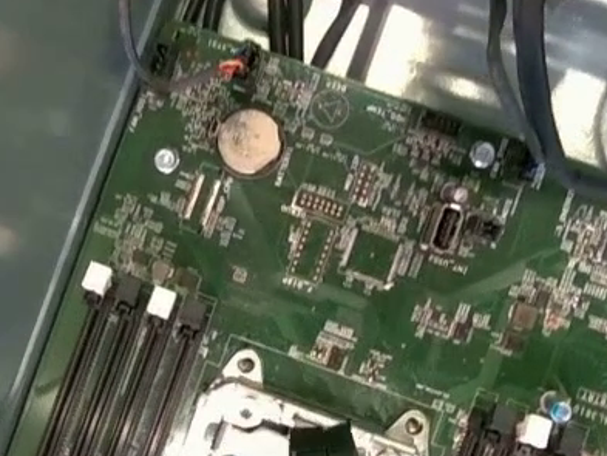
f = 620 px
[INFO] camera range to the point at (581,300): 19.6 centimetres.
[INFO] the point at (606,150) observed depth: 21.0 centimetres.
[INFO] true distance the point at (362,217) to the point at (51,441): 12.2 centimetres.
[INFO] camera depth of the point at (51,441): 19.4 centimetres.
[INFO] the point at (362,217) observed depth: 19.6 centimetres.
[INFO] depth to the point at (203,282): 19.6 centimetres.
